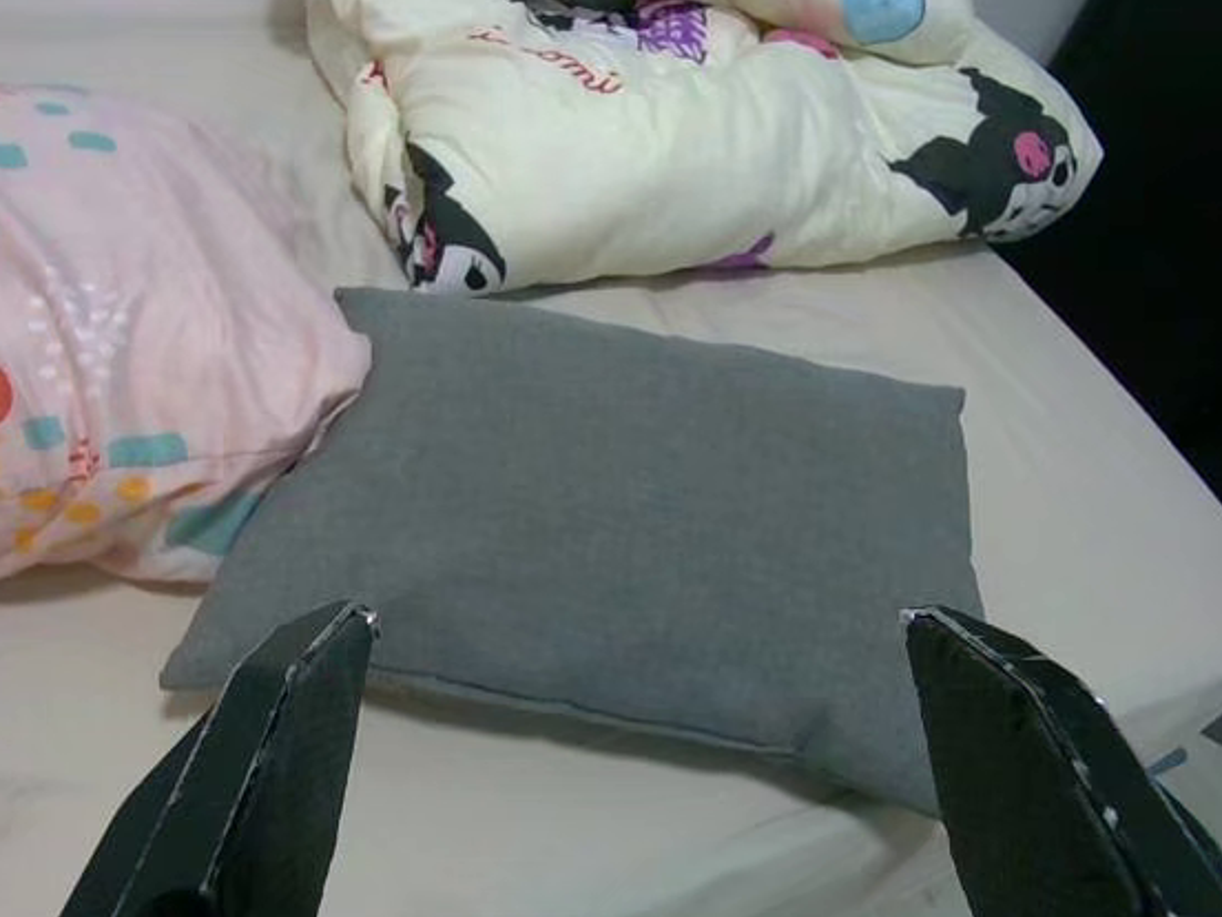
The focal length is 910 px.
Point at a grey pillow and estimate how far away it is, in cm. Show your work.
Pixel: (609, 523)
Endpoints: (277, 485), (976, 600)
Size in the image = √((976 − 277)² + (600 − 485)²) = 708 px
True size ≈ 36.0 cm
Distance = focal length × true size ÷ size in the image = 910 × 36.0 ÷ 708 = 46.3 cm
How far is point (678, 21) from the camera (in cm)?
80.5
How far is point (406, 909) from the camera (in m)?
0.41
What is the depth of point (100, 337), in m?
0.41
